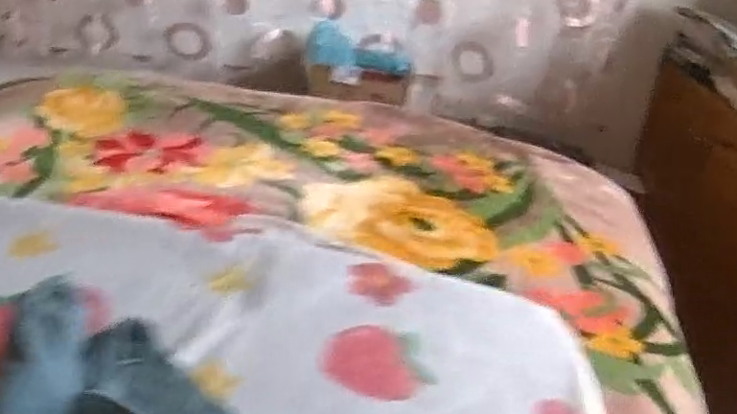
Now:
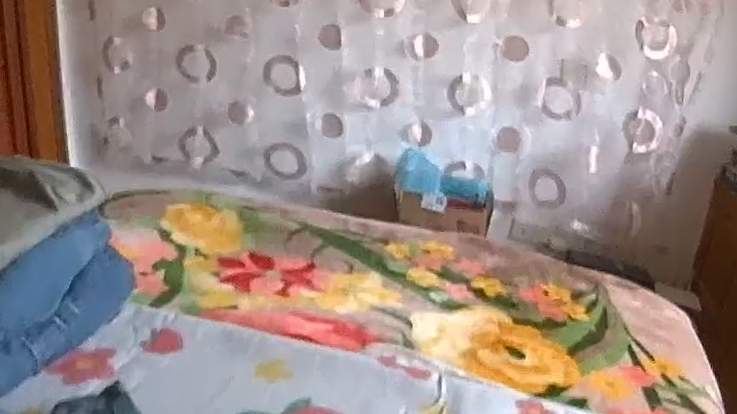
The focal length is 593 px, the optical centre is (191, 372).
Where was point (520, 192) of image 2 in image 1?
[444, 65]
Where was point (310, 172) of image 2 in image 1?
[214, 51]
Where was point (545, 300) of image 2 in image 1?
[462, 170]
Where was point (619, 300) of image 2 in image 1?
[548, 173]
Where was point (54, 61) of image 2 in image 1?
out of view
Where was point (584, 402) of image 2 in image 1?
[500, 279]
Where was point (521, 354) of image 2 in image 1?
[430, 225]
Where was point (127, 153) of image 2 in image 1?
[23, 47]
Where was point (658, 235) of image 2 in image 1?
[596, 113]
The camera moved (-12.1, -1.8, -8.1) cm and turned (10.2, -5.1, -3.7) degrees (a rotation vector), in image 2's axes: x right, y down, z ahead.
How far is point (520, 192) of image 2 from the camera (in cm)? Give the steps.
In image 1: (444, 65)
Lens distortion: too large to triangulate
Depth ≈ 170.0 cm
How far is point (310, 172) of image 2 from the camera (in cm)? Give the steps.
In image 1: (214, 51)
Lens distortion: too large to triangulate
Depth ≈ 199.3 cm
